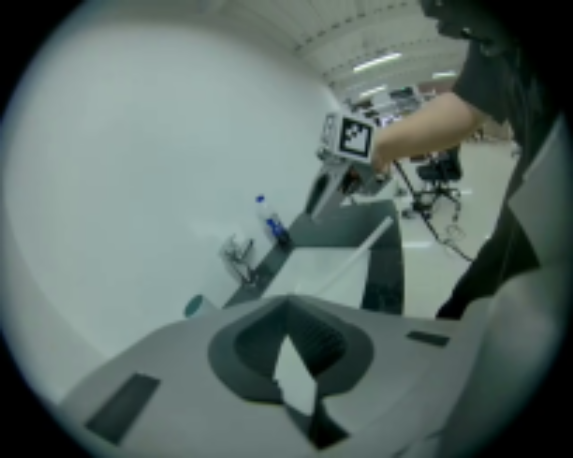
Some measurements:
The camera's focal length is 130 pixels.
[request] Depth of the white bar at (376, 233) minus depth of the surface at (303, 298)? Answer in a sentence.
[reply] It's 345 millimeters deeper.
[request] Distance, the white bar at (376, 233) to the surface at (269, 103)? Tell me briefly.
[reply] Somewhere around 1070 millimeters.
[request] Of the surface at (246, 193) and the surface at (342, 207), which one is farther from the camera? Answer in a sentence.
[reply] My answer is the surface at (342, 207).
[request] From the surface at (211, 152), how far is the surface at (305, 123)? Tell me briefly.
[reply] About 1061 millimeters, straight-line.
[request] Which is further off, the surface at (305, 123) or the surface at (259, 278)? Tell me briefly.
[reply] Looks like the surface at (305, 123).
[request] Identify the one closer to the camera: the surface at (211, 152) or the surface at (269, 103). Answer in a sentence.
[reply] It looks like the surface at (211, 152) is nearer.
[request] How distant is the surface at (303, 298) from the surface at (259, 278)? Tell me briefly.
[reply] Looks like 483 millimeters.
